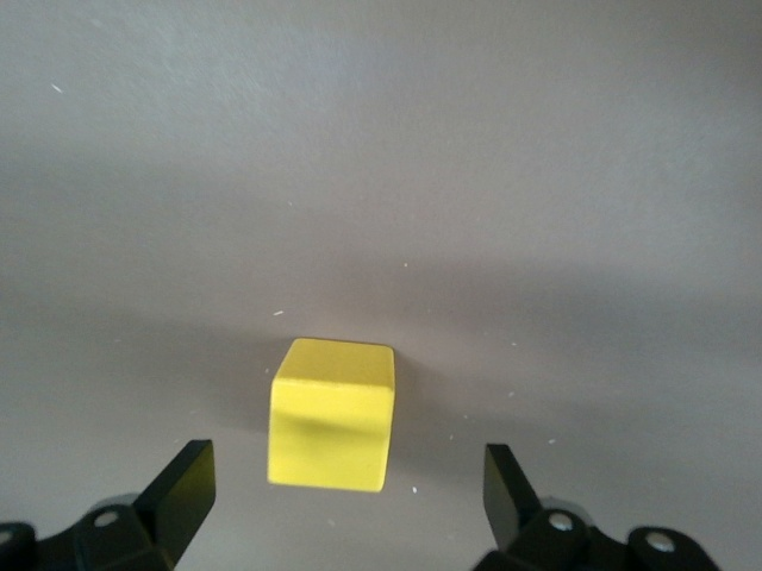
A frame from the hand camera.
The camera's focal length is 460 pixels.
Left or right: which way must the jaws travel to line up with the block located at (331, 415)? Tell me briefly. To reach the block located at (331, 415), the hand has to go left.
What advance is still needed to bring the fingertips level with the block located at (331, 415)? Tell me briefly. The along-axis distance from the fingertips to the block located at (331, 415) works out to 24mm.
